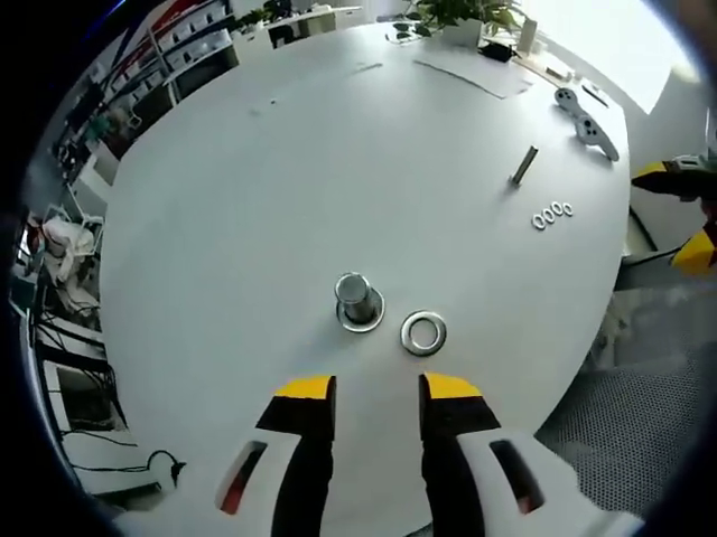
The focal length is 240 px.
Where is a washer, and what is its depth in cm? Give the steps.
Position in the image: (417, 349)
Endpoints: (423, 310), (423, 356)
Apparent size = 356 − 310 = 46 px
Actual size ≈ 3.7 cm
Depth = focal length × actual size ÷ apparent size = 240 × 3.7 ÷ 46 = 19.3 cm
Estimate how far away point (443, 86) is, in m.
0.327
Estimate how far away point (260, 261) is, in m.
0.210
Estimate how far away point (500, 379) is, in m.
0.163
